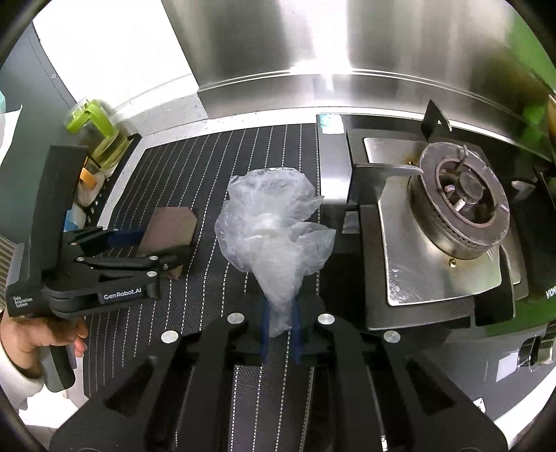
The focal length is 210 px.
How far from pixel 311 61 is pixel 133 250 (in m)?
0.341

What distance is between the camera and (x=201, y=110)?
30.3 cm

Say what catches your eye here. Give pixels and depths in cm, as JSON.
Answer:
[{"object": "single gas burner", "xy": [460, 205], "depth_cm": 13.6}, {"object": "striped mat", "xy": [209, 167], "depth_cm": 26.0}]

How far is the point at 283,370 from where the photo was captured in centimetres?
14.3

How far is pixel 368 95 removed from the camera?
0.826 feet

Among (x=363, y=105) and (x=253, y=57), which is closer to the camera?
(x=253, y=57)

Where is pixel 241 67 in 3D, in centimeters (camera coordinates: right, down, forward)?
(-5.3, -22.7, 24.3)

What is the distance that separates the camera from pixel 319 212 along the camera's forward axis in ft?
0.660

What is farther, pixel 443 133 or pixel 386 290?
pixel 443 133

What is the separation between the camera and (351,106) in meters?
0.276

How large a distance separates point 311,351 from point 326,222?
0.468 feet

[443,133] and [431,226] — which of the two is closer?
[431,226]

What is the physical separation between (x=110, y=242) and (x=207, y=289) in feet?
0.376

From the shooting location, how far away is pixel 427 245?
156 mm

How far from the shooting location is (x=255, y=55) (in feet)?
0.737

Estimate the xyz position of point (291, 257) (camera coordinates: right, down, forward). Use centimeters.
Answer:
(0.7, 1.6, 10.5)

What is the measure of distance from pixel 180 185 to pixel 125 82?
0.248 metres

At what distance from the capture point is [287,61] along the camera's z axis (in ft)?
0.763
